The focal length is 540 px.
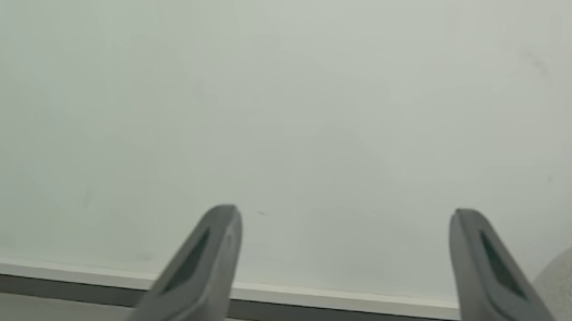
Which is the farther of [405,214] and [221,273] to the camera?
[405,214]

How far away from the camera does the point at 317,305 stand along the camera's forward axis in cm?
81.6

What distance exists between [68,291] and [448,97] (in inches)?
27.77

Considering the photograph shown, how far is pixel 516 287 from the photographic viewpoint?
0.08 m

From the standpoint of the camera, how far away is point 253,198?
2.572 feet

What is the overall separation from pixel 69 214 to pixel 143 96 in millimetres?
255

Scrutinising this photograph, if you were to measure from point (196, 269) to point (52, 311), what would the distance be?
0.94 m

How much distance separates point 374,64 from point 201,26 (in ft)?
0.74

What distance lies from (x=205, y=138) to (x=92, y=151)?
0.597 ft

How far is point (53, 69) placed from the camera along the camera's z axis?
30.98 inches

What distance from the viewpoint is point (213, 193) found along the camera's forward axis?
0.80 metres

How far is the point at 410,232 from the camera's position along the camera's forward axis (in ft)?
2.43

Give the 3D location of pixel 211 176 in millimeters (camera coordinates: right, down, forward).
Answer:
(-106, 24, 788)

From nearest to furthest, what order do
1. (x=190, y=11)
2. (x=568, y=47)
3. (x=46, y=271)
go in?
(x=568, y=47) → (x=190, y=11) → (x=46, y=271)

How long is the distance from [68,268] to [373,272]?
1.676 feet

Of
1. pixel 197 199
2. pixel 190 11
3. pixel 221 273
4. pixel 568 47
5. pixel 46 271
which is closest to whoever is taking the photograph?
pixel 221 273

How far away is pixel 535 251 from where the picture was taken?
701mm

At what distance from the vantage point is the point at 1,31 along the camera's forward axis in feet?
2.58

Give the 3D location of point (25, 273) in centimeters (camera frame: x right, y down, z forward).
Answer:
(-43.6, 19.2, 94.3)

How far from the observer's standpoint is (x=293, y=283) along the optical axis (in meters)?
0.83

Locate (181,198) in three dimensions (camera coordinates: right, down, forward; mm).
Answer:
(-154, 57, 817)

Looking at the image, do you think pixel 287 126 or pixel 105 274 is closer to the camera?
pixel 287 126
